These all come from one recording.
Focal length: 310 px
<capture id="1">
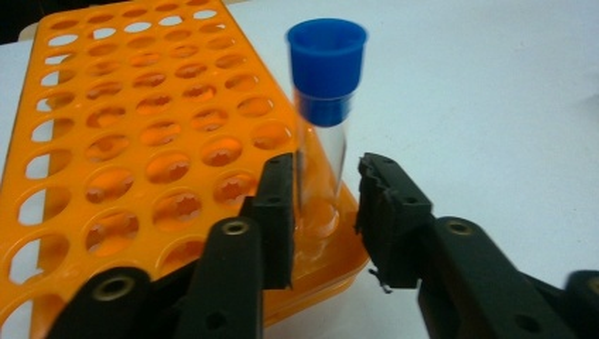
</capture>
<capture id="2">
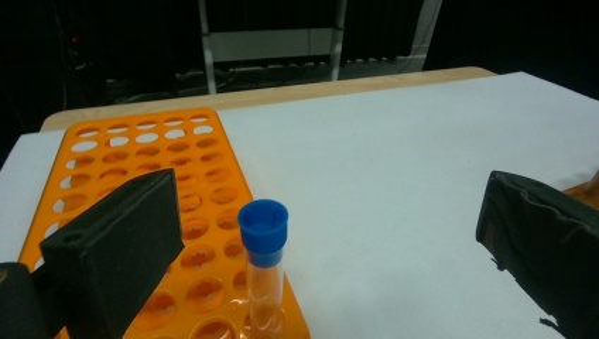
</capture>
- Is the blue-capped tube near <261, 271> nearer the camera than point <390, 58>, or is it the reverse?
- The blue-capped tube near <261, 271>.
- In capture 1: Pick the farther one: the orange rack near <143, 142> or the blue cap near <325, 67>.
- The orange rack.
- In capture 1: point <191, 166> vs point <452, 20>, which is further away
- Point <452, 20>.
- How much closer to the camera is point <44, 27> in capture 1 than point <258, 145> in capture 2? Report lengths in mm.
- 135 millimetres.
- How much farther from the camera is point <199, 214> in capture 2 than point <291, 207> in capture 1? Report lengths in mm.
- 111 millimetres.
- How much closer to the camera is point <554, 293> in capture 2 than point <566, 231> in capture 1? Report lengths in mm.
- 95 millimetres.
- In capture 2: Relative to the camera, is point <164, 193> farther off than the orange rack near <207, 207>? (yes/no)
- No.
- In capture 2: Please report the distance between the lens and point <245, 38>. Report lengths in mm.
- Around 1690 millimetres.
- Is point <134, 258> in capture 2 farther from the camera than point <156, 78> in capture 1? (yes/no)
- No.
